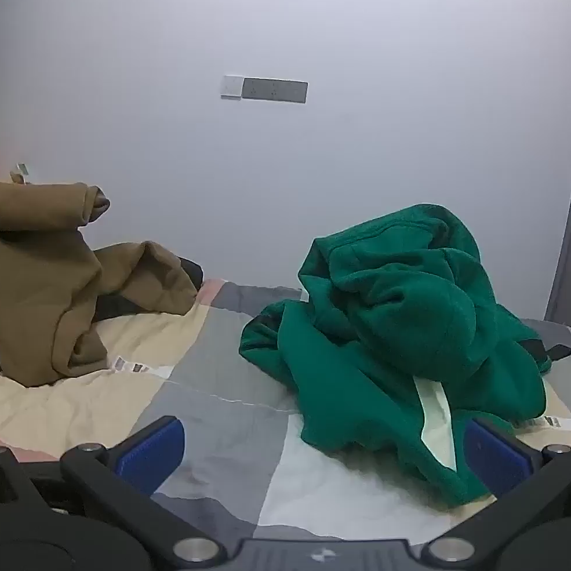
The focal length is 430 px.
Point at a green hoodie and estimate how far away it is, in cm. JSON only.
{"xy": [402, 333], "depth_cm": 44.2}
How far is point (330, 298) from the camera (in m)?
0.54
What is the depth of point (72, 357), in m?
0.51
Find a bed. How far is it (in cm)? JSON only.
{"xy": [222, 362], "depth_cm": 63.9}
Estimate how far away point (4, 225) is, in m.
0.49
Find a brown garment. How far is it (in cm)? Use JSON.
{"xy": [36, 281], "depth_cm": 52.1}
